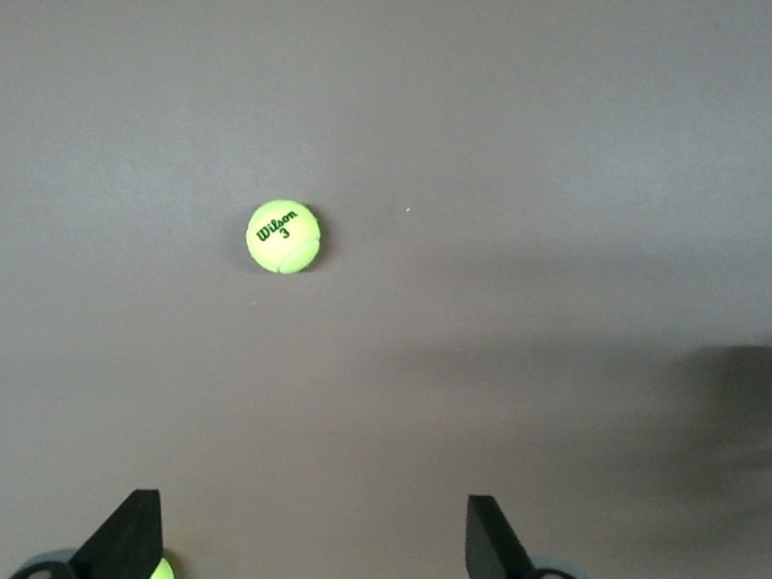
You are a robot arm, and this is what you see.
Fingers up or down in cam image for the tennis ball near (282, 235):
up
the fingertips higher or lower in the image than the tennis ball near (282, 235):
lower
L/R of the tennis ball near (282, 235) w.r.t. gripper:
left
